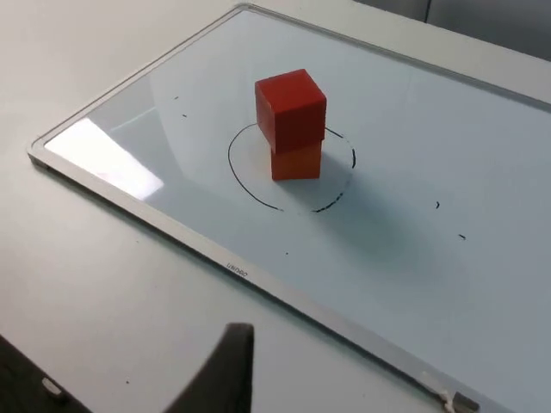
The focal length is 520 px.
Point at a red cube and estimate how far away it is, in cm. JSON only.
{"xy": [291, 103], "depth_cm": 45.0}
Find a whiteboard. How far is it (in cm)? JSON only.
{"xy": [411, 249], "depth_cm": 47.1}
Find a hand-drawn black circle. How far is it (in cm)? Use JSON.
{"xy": [337, 135], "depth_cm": 57.5}
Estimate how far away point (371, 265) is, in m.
0.461
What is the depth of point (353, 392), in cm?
39.3
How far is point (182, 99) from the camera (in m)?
0.626
